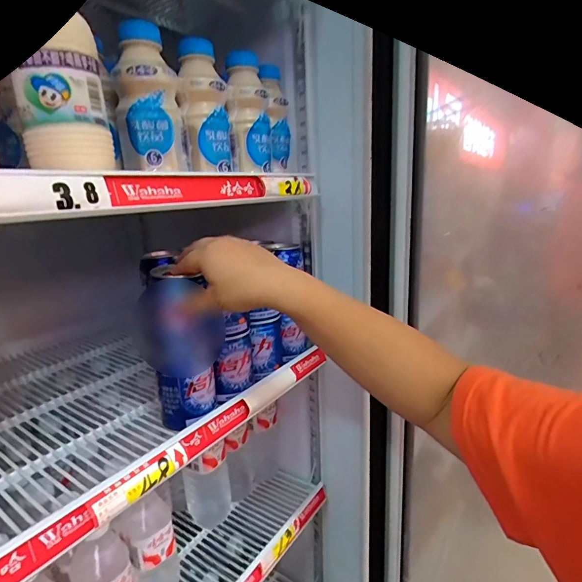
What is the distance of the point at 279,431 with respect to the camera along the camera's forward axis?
72.2 cm

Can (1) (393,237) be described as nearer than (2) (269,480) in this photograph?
Yes

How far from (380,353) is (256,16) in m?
0.512

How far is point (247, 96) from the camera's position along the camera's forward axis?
48.2 cm

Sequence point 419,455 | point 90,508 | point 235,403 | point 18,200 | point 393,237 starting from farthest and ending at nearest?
point 419,455 > point 393,237 > point 235,403 > point 90,508 > point 18,200

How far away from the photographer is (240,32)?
0.584 m

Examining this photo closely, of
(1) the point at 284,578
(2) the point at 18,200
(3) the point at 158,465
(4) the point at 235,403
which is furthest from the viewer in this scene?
(1) the point at 284,578

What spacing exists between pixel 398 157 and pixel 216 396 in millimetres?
375

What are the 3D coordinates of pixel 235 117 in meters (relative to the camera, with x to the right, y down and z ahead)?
(-0.068, -0.214, 0.486)

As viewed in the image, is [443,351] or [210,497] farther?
[210,497]

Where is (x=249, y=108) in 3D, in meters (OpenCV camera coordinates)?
(-0.052, -0.226, 0.489)

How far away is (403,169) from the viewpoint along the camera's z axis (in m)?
0.502

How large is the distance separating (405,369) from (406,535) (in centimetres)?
42.8

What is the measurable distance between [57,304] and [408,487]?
2.558 ft

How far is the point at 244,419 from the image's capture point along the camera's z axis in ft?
1.558

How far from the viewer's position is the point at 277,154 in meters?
0.546

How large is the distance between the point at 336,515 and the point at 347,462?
12.3 centimetres

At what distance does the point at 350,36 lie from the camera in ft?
1.712

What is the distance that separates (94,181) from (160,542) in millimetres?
443

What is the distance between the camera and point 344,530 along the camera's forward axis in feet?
2.313

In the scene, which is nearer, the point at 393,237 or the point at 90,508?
the point at 90,508

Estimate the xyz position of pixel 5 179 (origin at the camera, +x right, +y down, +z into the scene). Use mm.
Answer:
(-184, -72, 255)

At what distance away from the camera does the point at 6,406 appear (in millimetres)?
512
